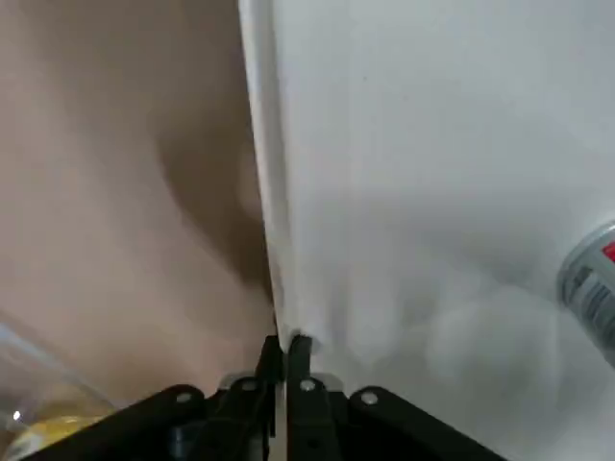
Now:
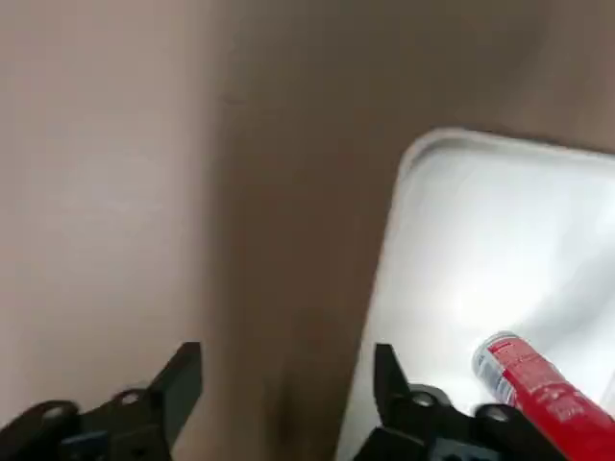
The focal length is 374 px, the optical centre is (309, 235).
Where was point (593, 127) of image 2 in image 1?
out of view
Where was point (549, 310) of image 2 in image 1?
out of view
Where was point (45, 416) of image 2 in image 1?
on the gripper
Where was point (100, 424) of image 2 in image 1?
on the gripper
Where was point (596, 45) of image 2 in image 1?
out of view
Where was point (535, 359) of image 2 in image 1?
out of view
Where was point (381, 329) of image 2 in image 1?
out of view
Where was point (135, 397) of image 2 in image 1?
on the gripper
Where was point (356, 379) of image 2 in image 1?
out of view
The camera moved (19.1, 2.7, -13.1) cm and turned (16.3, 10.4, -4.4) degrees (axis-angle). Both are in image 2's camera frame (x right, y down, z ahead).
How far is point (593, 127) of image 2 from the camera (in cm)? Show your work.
Same point in image 1: out of view, so can't triangulate
Depth: about 28.2 cm
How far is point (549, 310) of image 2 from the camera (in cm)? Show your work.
Same point in image 1: out of view, so can't triangulate
Depth: about 32.8 cm
